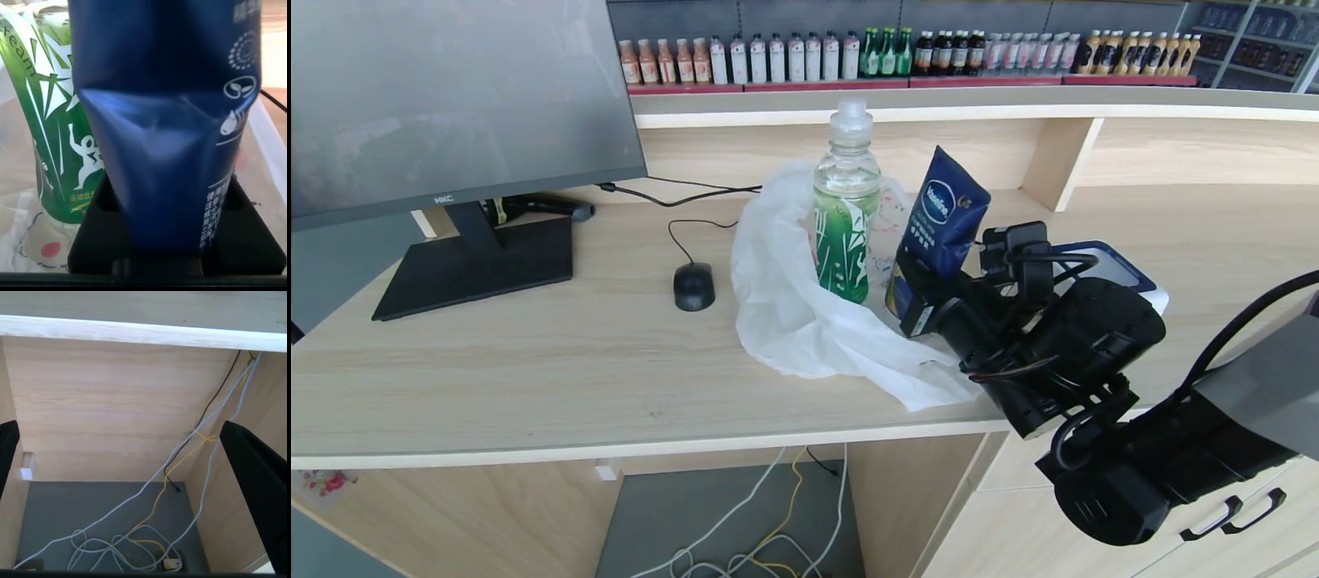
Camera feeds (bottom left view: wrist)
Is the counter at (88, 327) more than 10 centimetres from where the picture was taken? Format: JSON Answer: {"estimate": true}
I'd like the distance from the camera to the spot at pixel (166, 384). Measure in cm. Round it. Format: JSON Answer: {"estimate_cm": 93}
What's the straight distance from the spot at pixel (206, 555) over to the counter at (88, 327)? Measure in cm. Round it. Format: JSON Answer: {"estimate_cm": 114}
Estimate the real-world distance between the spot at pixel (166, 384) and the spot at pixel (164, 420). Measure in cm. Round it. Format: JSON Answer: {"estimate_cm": 16}
